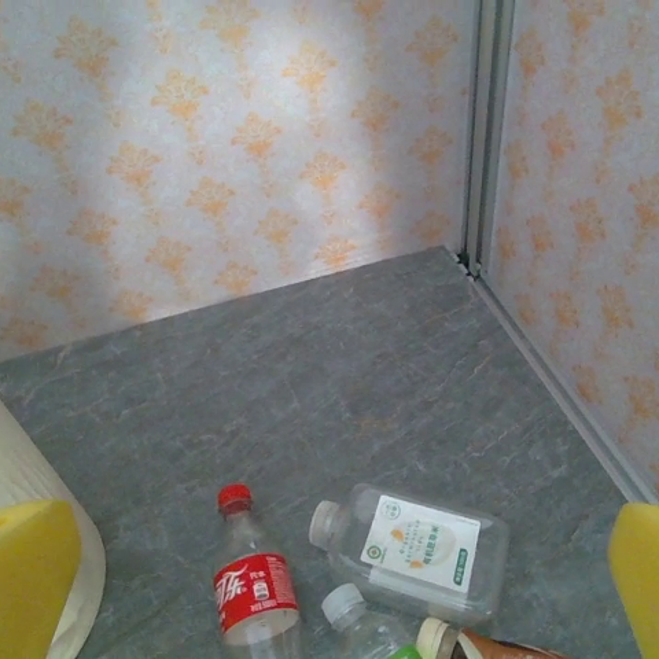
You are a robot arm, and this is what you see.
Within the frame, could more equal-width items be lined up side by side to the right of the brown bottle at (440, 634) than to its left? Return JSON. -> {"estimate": "no"}
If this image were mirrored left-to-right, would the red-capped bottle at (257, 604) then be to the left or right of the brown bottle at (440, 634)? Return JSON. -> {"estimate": "right"}
